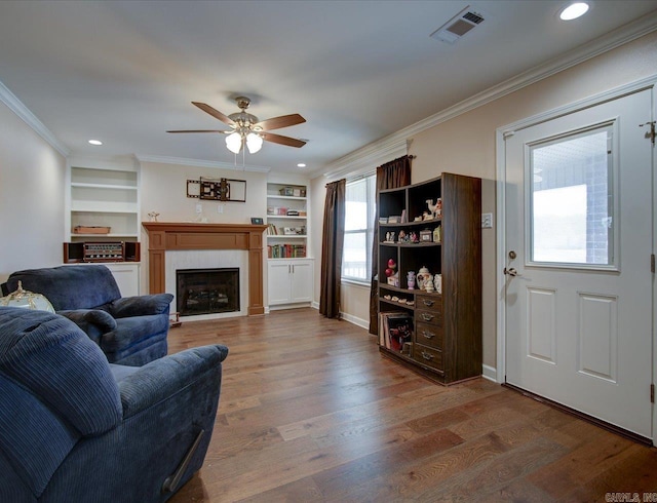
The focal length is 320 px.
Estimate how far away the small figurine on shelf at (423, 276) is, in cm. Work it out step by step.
Endpoints: (427, 267), (418, 288)
Actual size ≈ 22.1 cm
Apparent size = √((427 - 418)² + (288 - 267)²) = 23 px
Distance from the camera = focal length · actual size / apparent size = 320 · 22.1 / 23 = 307.5 cm
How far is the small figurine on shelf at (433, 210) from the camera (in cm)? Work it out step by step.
Endpoints: (432, 198), (432, 219)
Actual size ≈ 18.8 cm
Apparent size = 219 - 198 = 21 px
Distance from the camera = focal length · actual size / apparent size = 320 · 18.8 / 21 = 286.5 cm
